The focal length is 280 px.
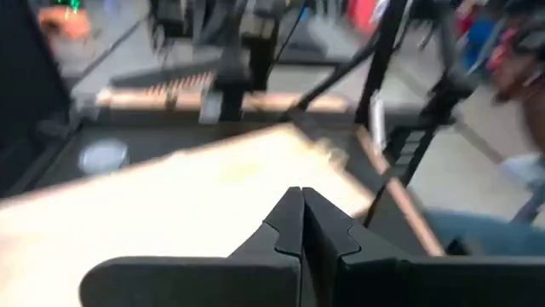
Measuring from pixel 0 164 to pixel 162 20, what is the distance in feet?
3.064

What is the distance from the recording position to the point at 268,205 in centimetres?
32.6

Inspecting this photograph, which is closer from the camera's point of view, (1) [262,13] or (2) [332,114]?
(1) [262,13]

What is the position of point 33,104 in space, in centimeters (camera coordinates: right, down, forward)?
(-135.7, -29.3, 153.6)

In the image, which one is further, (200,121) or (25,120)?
(25,120)

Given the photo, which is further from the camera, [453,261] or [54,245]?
[54,245]

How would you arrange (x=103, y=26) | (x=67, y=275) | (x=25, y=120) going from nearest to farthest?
(x=67, y=275)
(x=25, y=120)
(x=103, y=26)

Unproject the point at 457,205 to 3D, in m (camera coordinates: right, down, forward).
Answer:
(1.130, 0.304, 1.687)

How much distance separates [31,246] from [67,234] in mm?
29

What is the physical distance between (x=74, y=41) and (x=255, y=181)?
449.3 centimetres

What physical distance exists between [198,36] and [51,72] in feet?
5.460

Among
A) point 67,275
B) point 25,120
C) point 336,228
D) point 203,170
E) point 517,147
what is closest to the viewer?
point 336,228

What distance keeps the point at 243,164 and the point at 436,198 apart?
173.3 centimetres

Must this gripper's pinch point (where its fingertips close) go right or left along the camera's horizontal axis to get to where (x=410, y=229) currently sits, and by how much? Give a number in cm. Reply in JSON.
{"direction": "right", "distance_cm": 24.4}

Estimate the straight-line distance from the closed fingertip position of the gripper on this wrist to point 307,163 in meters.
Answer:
0.291

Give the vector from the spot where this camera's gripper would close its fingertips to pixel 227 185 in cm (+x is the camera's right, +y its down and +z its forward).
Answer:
(-6.9, 1.7, 23.7)

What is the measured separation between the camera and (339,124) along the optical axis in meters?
0.777

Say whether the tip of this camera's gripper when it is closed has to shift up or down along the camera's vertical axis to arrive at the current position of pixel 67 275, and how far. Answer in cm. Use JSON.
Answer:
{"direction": "down", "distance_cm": 8.6}

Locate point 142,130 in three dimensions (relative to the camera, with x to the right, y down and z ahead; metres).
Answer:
(-0.327, -0.064, 0.680)

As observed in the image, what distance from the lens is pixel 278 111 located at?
0.769 meters

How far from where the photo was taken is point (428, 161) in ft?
6.654

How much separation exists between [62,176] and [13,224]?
303 mm

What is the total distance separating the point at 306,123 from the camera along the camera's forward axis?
0.760 metres

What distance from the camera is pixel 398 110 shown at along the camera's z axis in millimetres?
886

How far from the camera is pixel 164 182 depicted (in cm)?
34.2

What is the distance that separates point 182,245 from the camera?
27.5 centimetres

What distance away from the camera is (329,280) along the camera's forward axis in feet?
0.228
